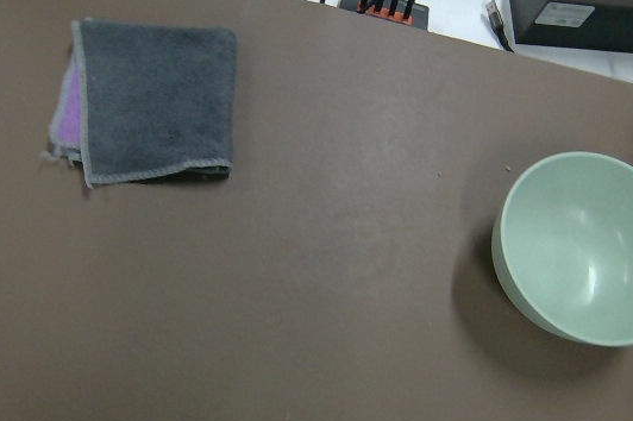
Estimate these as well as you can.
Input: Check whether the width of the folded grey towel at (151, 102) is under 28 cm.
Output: yes
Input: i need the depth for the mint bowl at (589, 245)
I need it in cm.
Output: That's 40.3 cm.
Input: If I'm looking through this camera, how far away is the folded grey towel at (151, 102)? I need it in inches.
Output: Approximately 16.1 in.
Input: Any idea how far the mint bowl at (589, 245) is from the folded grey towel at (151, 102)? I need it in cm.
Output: About 34.0 cm.
